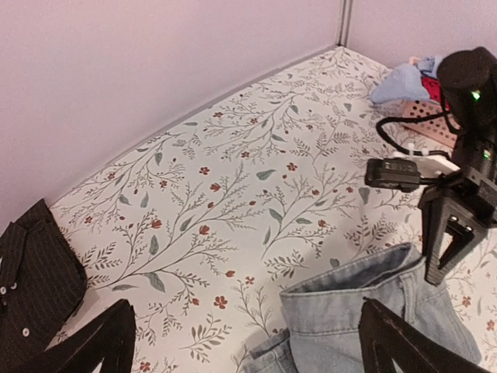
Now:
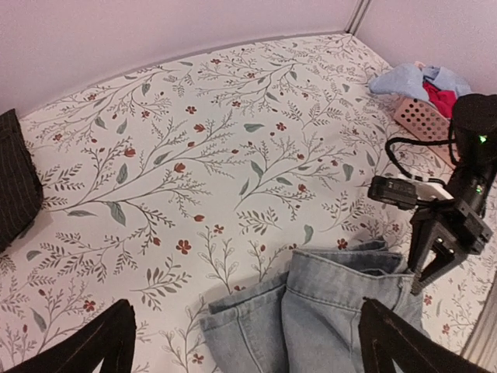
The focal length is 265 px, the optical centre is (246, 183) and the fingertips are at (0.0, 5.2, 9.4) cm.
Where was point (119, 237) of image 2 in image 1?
[162, 303]
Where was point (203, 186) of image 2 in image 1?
[228, 243]
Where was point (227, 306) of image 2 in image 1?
[264, 351]
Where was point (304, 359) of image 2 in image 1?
out of view
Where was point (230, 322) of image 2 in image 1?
[269, 364]
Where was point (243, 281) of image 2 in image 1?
[280, 324]
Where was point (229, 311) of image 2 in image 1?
[267, 355]
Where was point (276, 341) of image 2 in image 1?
out of view
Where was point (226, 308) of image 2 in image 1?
[264, 353]
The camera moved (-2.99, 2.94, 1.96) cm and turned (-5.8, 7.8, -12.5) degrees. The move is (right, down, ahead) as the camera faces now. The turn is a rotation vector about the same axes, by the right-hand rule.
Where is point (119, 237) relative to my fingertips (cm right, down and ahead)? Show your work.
Same point in image 1: (162, 303)
Lens distortion: too large to triangulate
Depth by eye: about 27.4 cm
Right of the camera: about -14.4 cm
Down from the camera: about 6.2 cm
From the fingertips = (right, down, depth) - fingertips = (-14.4, 6.2, 27.4) - (0.0, 5.2, 9.4) = (-14.4, 1.0, 18.0) cm
If I closed now, would that point be between the fingertips? no
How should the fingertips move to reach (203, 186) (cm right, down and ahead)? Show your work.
Same point in image 1: (228, 243)
Lens distortion: small
With the camera's turn undone = (228, 243) rotated by (5.8, -7.8, 12.5) degrees = (182, 207)
Disparity in x = 182 - 203 = -21 px
Pixels from centre = 182 - 246 = -64 px
Depth = (focal length * move right - pixels from centre * move ahead) / disparity = (265 * (-2.99) - (-64) * 1.96) / (-21) = (-792.35 - (-125.44)) / (-21) = -666.91 / (-21) = 31.8 cm
Right of the camera = (x - centre x) * depth / focal length = (203 - 246) * 31.8 / 265 = -5.2 cm
Down from the camera = (y - centre y) * depth / focal length = (186 - 183) * 31.8 / 265 = 0.4 cm
From the fingertips = (right, down, depth) - fingertips = (-5.2, 0.4, 31.8) - (0.0, 5.2, 9.4) = (-5.2, -4.8, 22.4) cm
If I closed now, would that point be between the fingertips? no
